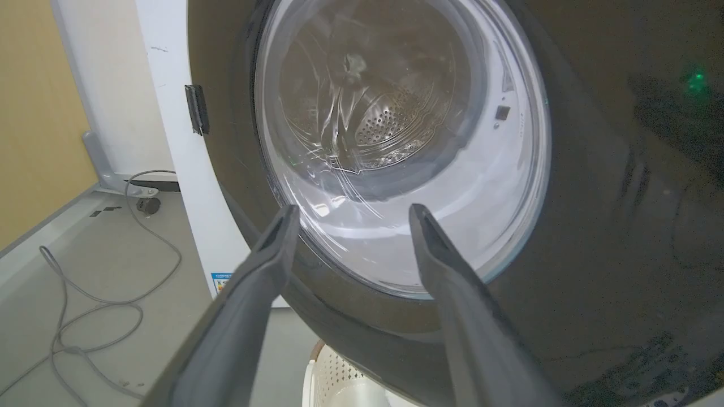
From this vantage point, how far off is the surface at (136,389)? 19.0 inches
what is distance of the surface at (138,274) to the camera 27.7 inches
Work out how far the surface at (64,164) is from the camera's viewpoint. 30.5 inches
Guess how far the surface at (70,294) is from the lens. 25.0 inches
What depth does the camera see the surface at (113,285) at? 26.4 inches
How far is the surface at (136,389) located from the surface at (70,294)? 13.8 inches
Tell me the distance between the camera and the surface at (304,341). 22.9 inches
What's the distance to the surface at (77,392) from the camera position? 18.3 inches
